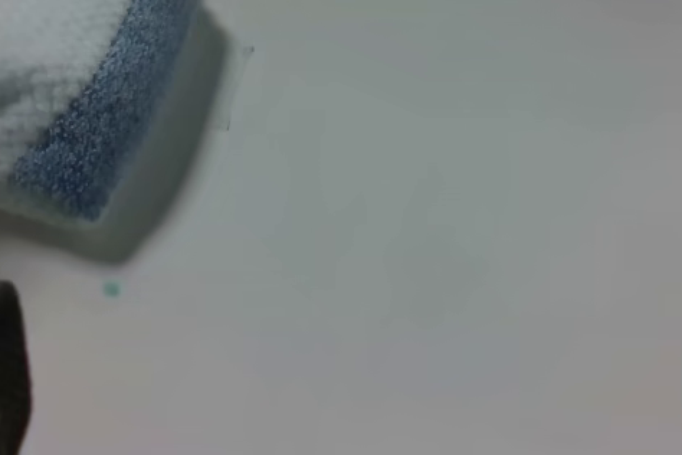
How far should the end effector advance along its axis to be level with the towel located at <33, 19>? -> Approx. 0.304 m.
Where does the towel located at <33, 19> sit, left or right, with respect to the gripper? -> Left.
